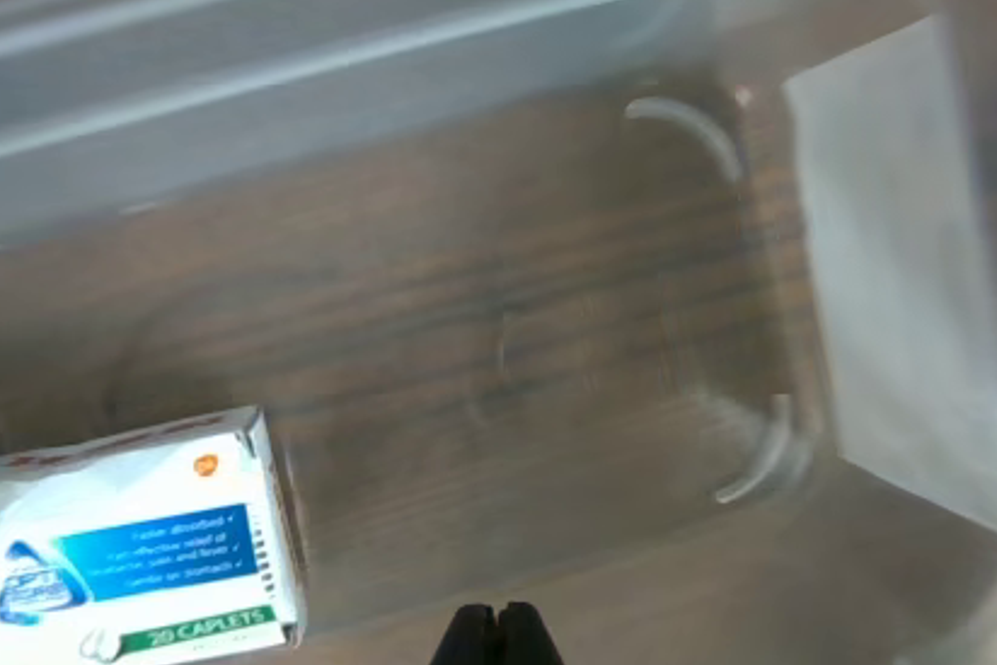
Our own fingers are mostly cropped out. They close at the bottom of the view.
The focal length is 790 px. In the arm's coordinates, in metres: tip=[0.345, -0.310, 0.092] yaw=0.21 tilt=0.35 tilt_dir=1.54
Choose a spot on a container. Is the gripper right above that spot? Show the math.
Container: at (688, 240)
Spot straight below the gripper: (465, 456)
Gap right in the picture: about 0.053 m
Gap up in the picture: about 0.054 m
Picture right, in the arm's axes = (cos(yaw), sin(yaw)) = (cos(0.21), sin(0.21)) = (0.978, 0.208)
Picture up, in the arm's axes = (-sin(yaw), cos(yaw)) = (-0.208, 0.978)
Move = gap right * picture right + gap up * picture up = 0.053 * (0.978, 0.208) + 0.054 * (-0.208, 0.978) = (0.041, 0.064) m
Goal = tip + move = (0.345, -0.310) + (0.041, 0.064) = (0.386, -0.246) m
Distance to move = sqrt(0.041^2 + 0.064^2) = 0.076 m
Lined up (within 0.02 m)? 0.076 >= 0.02, so no
